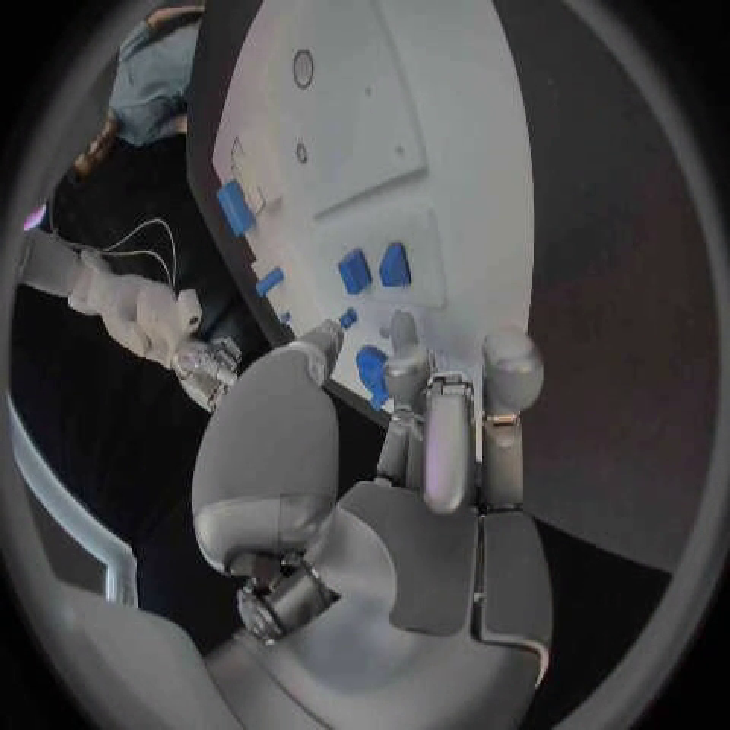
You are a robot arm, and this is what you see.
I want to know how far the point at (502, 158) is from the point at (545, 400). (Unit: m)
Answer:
0.122
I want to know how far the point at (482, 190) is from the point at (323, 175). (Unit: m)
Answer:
0.103
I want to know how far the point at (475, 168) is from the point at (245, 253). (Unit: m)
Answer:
0.414
